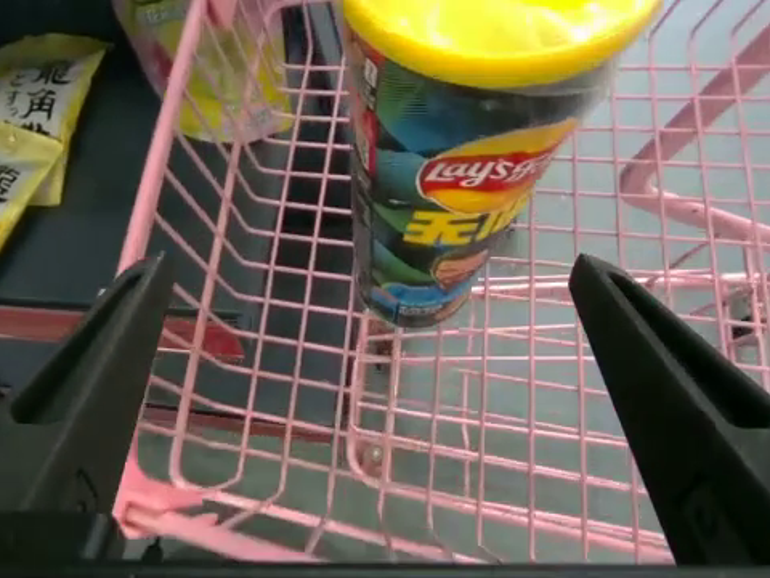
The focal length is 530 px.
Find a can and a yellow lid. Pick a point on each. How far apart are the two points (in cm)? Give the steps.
Can: pixel (482, 73), depth ≈ 9.8 cm
Yellow lid: pixel (475, 42), depth ≈ 9.6 cm
Gap across the image ≈ 0.5 cm
Depth gap = 9.8 - 9.6 = 0.2 cm
Distance = √(gap across the image² + depth gap²) = √(0.5² + 0.2²) = 0.5 cm
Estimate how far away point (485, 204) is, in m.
0.151
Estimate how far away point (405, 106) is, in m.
0.113
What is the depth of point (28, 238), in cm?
48.1
